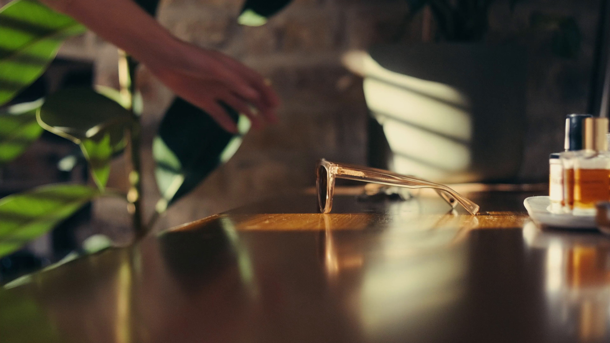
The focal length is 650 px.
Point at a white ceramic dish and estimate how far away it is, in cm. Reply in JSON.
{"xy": [556, 218], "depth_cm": 50.9}
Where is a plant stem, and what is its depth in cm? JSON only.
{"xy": [134, 143], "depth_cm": 91.9}
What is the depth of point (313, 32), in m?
1.01
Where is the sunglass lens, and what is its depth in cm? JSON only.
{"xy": [322, 186], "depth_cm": 61.3}
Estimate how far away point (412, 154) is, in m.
0.79
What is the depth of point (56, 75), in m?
1.20
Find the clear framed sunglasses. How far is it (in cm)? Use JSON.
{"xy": [378, 178], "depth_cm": 58.9}
